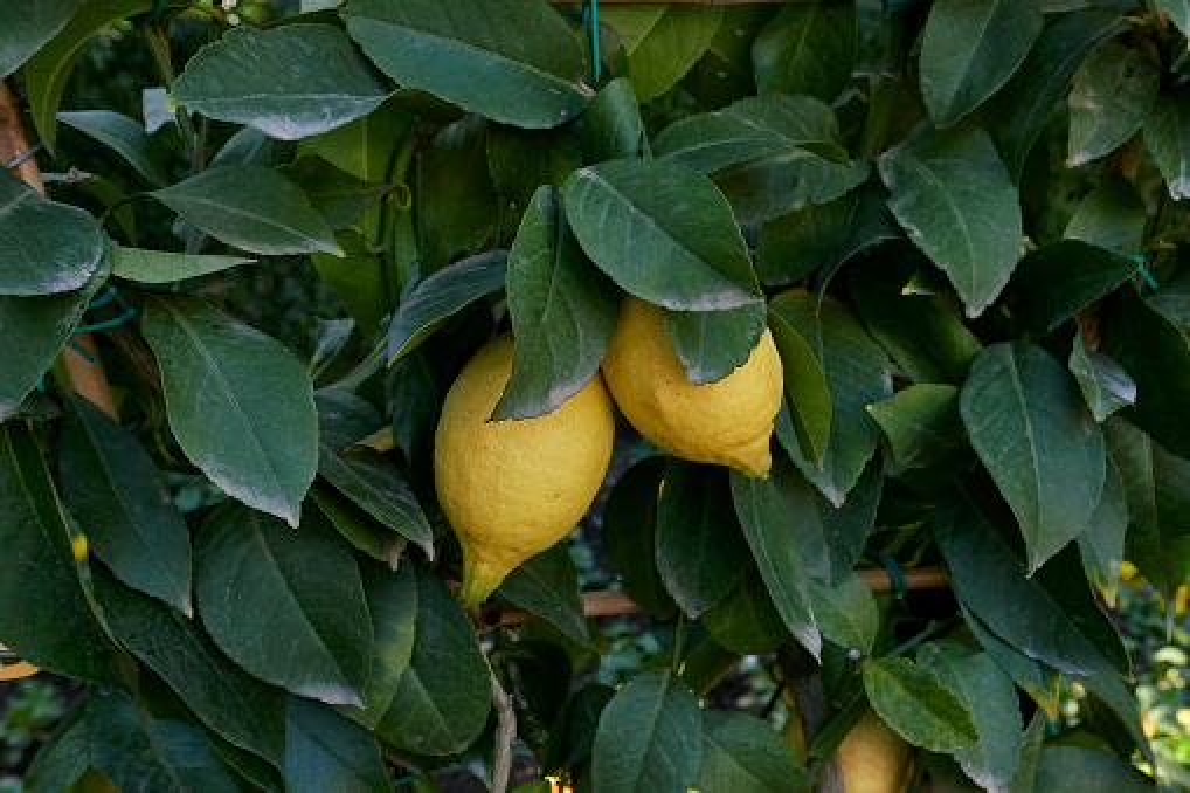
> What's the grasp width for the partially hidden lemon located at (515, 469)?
My estimate is 2.3 in.
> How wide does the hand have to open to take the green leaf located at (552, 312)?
Approximately 1.4 in.
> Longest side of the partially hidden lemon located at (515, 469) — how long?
It's about 3.8 in long.
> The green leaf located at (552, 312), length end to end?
That's around 2.8 in.
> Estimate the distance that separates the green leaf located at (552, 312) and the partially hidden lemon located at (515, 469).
Estimated: 2.5 in.
